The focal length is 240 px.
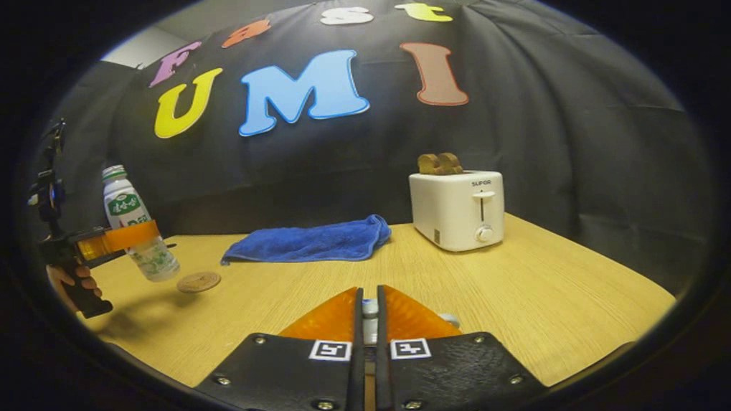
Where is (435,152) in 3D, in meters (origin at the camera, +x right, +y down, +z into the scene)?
(0.176, -0.153, 0.563)

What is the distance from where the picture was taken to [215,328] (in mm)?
198

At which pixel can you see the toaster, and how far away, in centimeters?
(458, 209), 34.6 centimeters

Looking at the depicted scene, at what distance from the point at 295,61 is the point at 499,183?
612mm

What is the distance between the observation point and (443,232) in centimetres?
37.6

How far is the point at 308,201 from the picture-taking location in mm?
599

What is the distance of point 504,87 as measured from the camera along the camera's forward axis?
1.637ft

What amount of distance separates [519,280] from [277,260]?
406mm

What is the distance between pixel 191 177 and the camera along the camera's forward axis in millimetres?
587

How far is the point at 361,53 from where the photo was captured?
20.39 inches

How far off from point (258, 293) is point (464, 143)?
0.59 metres

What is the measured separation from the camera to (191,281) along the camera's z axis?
0.33m

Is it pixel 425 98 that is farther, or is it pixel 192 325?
pixel 425 98

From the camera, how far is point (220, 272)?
1.239 feet

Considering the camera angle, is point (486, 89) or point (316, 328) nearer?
point (316, 328)

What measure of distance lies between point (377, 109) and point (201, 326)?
59.7 cm

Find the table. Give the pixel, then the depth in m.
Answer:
(468, 287), 0.253 m

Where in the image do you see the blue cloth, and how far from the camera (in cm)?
(310,240), 44.9 cm

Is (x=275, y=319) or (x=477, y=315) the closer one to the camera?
(x=477, y=315)

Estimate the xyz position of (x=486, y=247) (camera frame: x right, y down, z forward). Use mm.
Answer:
(209, 78, 364)
